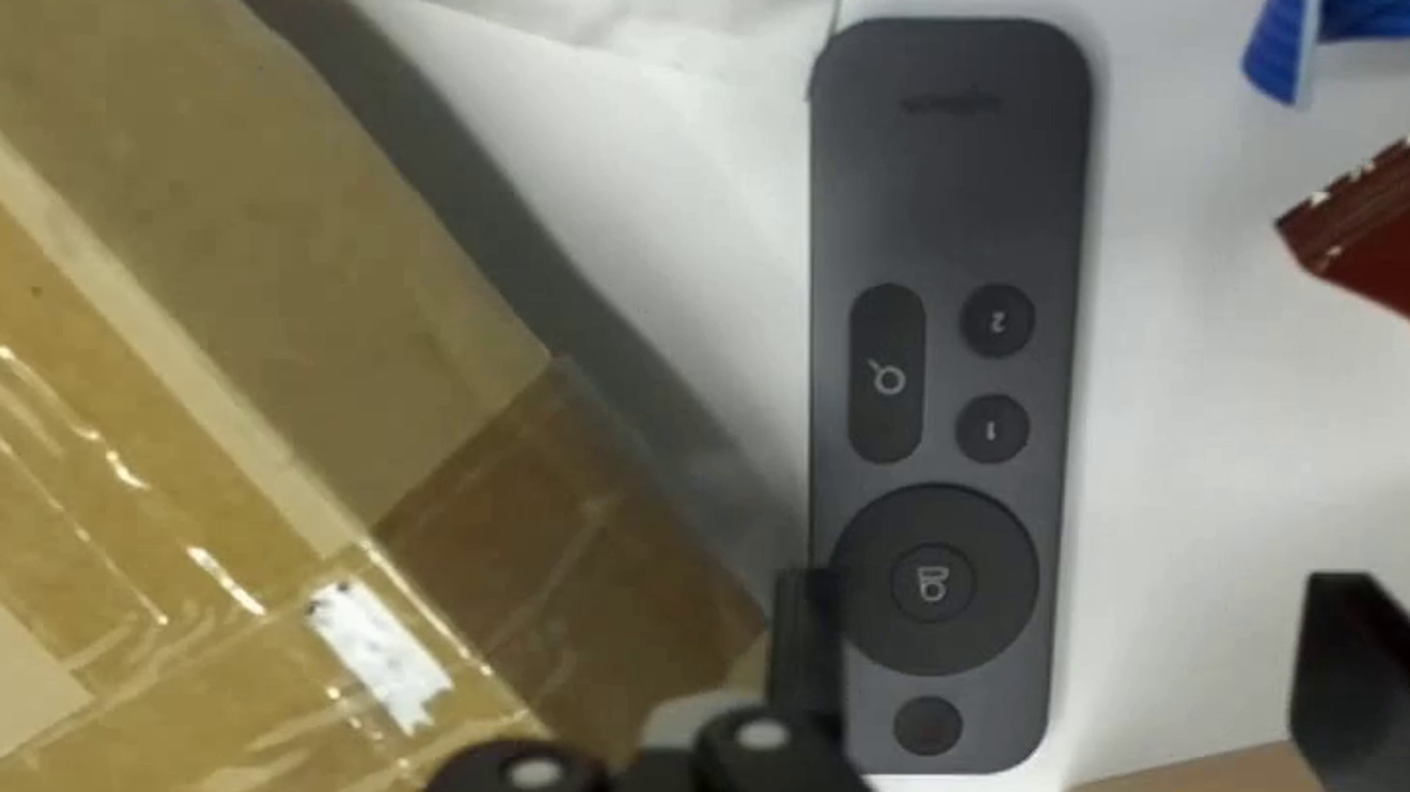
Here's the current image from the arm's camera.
How wide must the gripper open to fit around the remote seen at (952, 187) (mm)?
46 mm
Tell me how far into the scene the remote seen at (952, 187) sits, measured from the camera. Give it in mm.
240 mm
the depth at the taped cardboard box seen at (189, 257) (mm)?
178 mm
What's the overall length of the remote seen at (952, 187) (mm)?
139 mm
